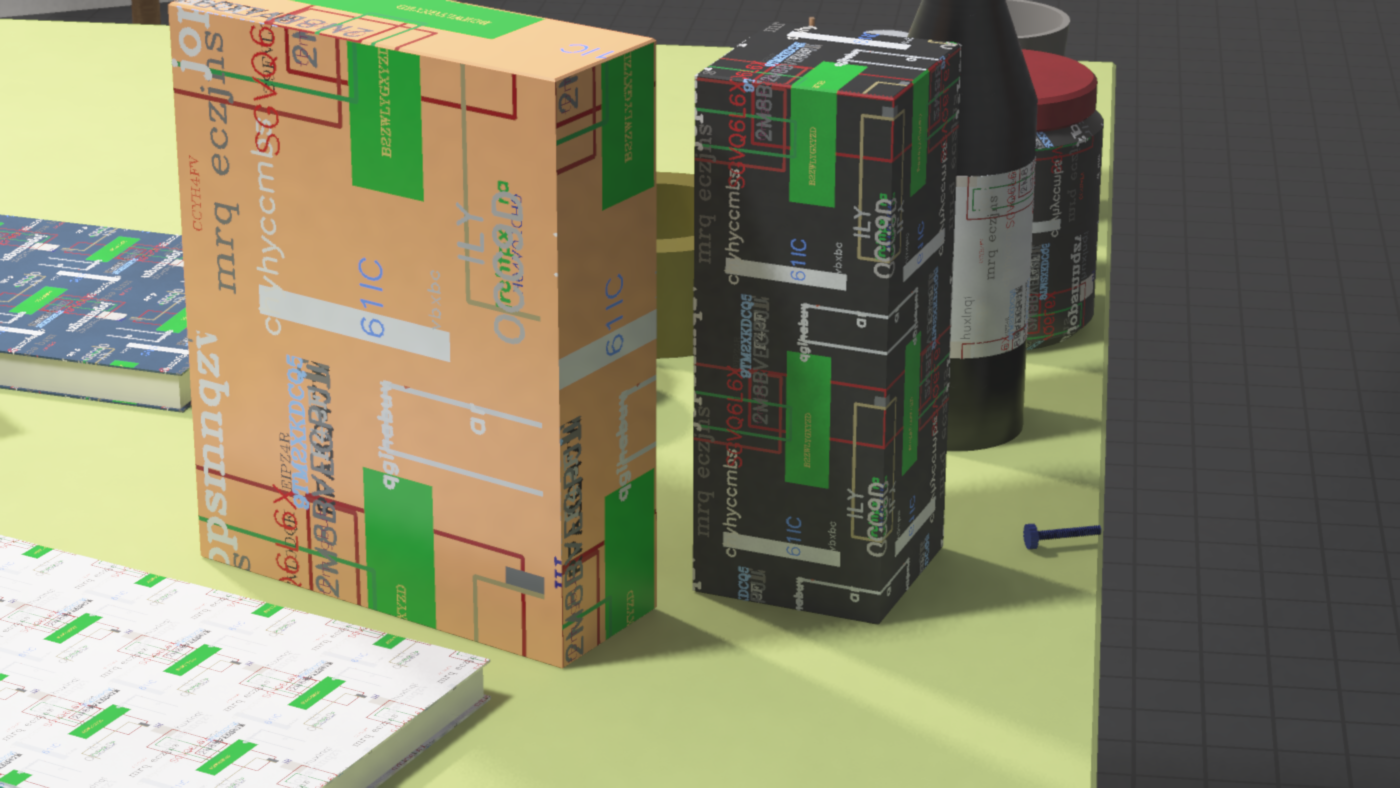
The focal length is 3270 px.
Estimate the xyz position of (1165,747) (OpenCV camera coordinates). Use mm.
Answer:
(341, 259, 2393)

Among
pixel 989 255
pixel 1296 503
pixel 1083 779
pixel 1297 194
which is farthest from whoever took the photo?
pixel 1297 194

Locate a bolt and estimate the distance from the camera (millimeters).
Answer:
(1053,534), 1213 millimeters

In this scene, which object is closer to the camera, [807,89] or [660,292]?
[807,89]

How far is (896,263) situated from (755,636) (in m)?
0.142

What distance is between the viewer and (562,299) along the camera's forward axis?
3.519 feet

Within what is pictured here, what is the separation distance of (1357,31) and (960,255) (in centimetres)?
302.9

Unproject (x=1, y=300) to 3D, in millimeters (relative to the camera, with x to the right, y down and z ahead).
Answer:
(-301, -40, 1405)

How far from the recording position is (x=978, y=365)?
1.287 metres

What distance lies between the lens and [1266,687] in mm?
2482

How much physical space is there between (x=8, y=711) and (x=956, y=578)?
0.346 metres

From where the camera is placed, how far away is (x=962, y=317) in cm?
127.8

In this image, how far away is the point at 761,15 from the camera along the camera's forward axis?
166.73 inches

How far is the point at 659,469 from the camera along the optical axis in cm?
128.2

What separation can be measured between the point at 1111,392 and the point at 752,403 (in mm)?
1926

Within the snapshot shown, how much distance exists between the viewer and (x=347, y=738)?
3.424 ft

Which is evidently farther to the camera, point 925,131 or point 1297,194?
point 1297,194

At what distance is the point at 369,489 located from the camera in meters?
1.145
